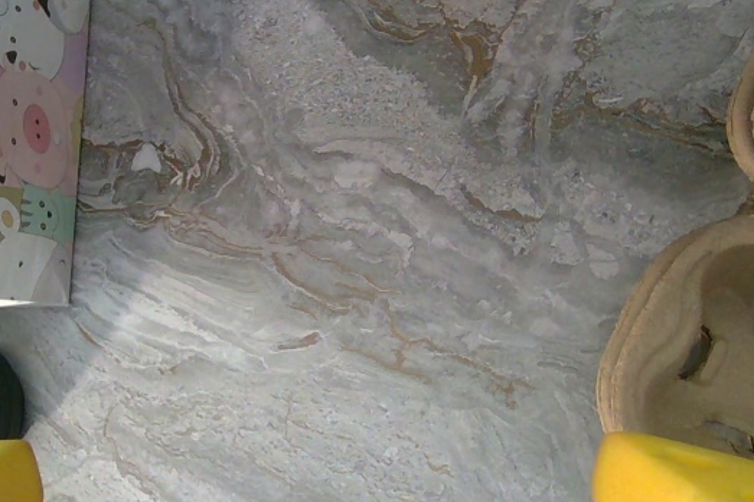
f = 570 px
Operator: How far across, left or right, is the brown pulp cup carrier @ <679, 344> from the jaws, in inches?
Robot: right 4.8 inches
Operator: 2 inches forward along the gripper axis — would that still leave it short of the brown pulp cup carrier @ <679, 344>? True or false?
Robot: true
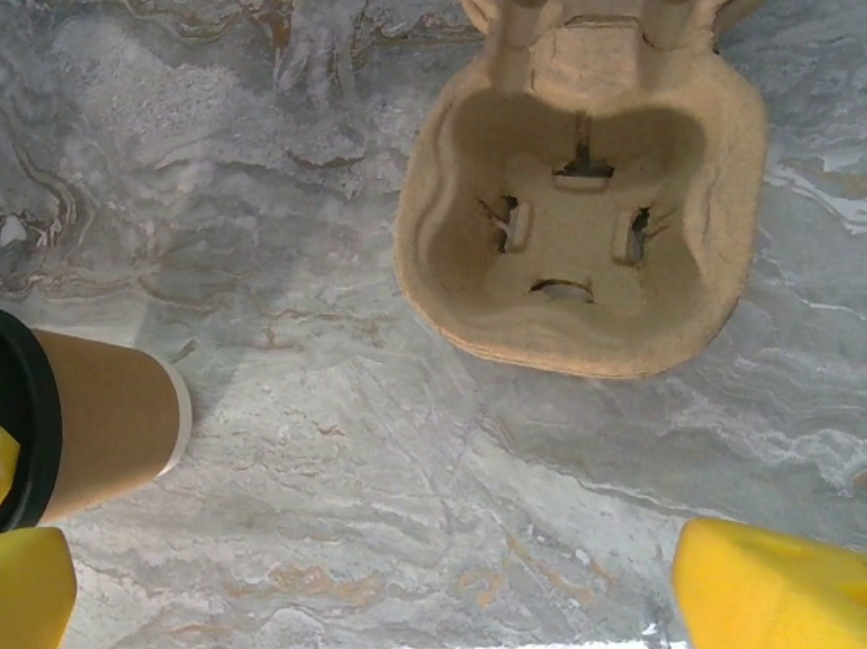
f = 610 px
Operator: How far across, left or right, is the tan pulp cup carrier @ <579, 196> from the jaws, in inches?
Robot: right 3.1 inches
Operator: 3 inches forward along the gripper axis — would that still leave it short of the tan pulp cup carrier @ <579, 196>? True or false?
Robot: true
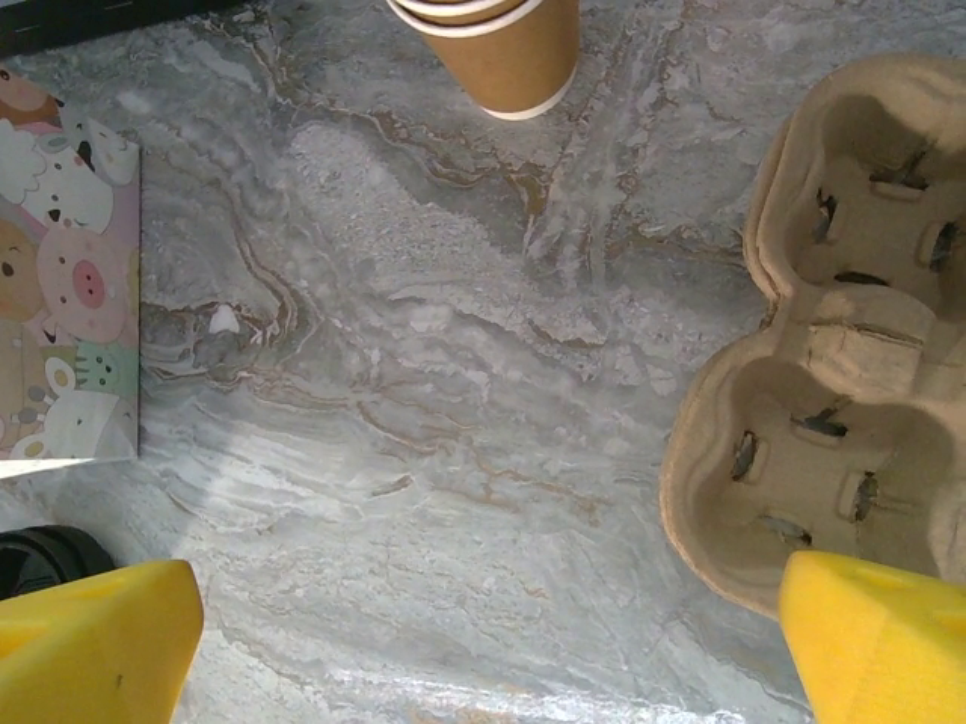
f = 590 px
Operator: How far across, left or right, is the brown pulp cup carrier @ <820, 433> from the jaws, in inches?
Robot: right 5.5 inches
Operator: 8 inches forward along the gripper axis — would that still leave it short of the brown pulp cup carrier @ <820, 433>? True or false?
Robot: false
